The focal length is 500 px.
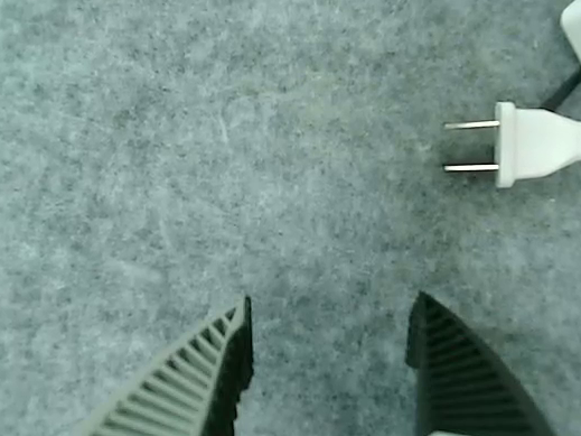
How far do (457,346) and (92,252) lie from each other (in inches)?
4.06

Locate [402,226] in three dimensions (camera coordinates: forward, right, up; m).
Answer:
(0.152, 0.034, -0.003)

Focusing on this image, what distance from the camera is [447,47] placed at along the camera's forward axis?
162mm

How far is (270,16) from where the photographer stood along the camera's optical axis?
0.530 ft

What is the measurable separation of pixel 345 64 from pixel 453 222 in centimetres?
6.0

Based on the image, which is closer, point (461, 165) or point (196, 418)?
point (196, 418)

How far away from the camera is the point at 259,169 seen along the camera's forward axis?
0.15 m

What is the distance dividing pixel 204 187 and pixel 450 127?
0.257 ft

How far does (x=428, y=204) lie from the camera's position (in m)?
0.15

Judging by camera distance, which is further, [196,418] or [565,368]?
[565,368]

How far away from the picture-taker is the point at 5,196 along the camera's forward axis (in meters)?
0.15

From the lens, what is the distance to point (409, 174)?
0.506ft

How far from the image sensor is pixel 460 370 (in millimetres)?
92

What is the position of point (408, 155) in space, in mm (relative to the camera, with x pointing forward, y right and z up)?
(155, 36, 19)

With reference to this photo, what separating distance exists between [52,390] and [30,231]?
45 millimetres

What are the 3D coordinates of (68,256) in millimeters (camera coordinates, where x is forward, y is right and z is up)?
(147, -63, -11)

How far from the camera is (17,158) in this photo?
15.1 centimetres

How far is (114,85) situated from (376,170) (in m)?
0.08

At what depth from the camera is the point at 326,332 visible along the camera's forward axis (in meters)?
0.15

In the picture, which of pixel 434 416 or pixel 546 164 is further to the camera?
pixel 546 164

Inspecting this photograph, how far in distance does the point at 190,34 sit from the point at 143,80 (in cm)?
2.1
